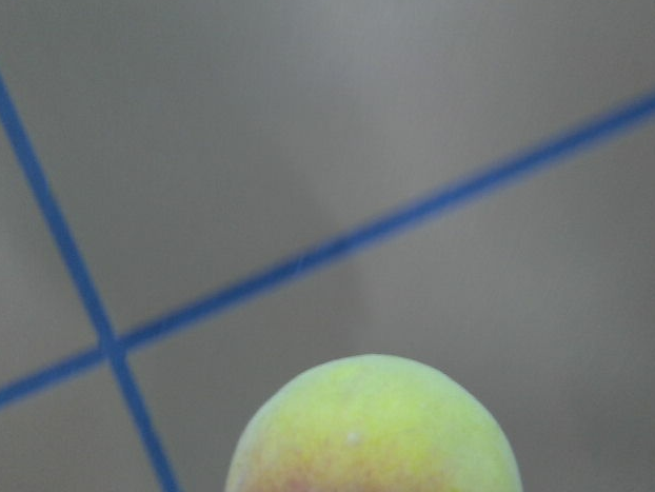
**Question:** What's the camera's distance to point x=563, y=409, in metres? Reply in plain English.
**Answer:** 0.261 metres from the camera.

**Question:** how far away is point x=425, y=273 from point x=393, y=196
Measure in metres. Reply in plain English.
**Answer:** 0.044 metres or so.

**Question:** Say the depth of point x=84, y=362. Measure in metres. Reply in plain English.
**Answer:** Close to 0.271 metres.

